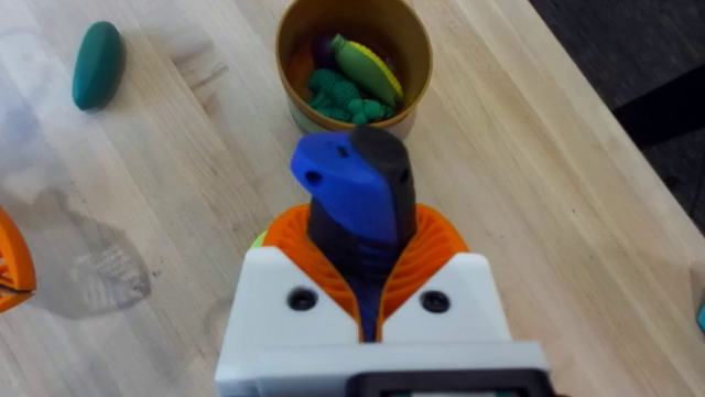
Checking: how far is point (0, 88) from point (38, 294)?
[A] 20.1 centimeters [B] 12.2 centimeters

[A]

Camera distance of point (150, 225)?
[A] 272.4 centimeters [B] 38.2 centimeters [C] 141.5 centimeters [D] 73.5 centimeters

[B]

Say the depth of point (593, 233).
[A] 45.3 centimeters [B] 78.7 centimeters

[A]

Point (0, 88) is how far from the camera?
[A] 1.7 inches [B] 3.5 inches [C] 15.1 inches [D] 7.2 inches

[C]

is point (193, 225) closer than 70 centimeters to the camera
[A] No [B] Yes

[B]

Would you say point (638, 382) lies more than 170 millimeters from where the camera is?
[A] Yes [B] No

[A]

